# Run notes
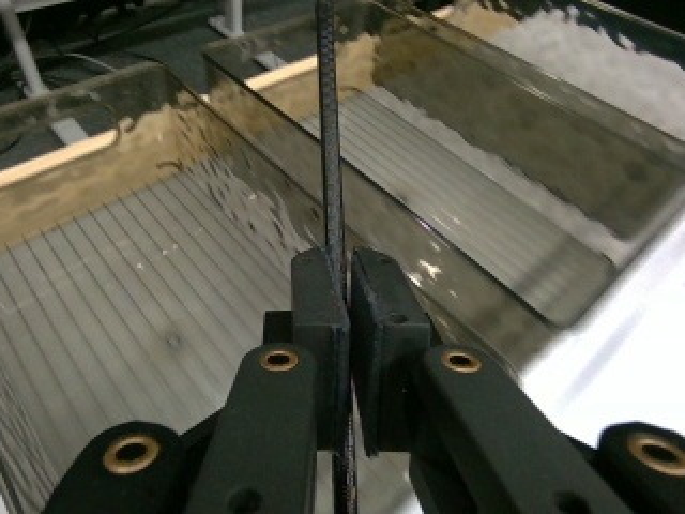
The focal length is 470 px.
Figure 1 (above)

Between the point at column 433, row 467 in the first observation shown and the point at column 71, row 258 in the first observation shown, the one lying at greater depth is the point at column 71, row 258 in the first observation shown.
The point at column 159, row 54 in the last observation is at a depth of 1592 millimetres.
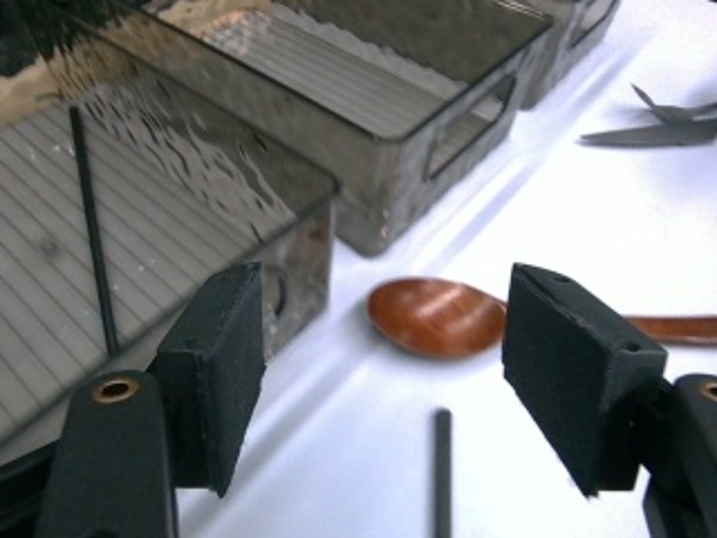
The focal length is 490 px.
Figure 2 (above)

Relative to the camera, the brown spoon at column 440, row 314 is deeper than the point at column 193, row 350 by 151 millimetres.
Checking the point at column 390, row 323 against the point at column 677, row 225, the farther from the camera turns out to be the point at column 677, row 225.
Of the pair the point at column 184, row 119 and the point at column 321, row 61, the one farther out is the point at column 321, row 61.
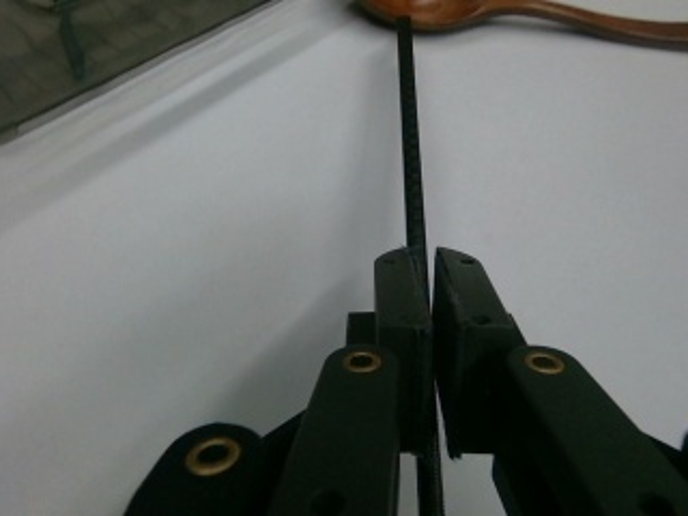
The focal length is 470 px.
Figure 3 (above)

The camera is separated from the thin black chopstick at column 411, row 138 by 154 millimetres.
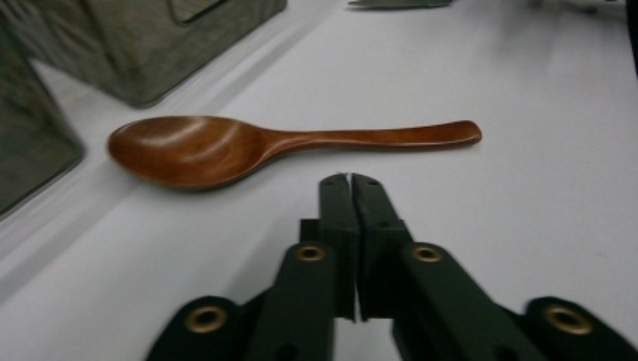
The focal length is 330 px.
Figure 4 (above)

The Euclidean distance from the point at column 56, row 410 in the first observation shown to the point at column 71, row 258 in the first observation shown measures 93 millimetres.
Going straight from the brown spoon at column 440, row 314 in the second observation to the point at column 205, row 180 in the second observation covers 139 millimetres.
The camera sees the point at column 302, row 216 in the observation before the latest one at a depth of 159 millimetres.
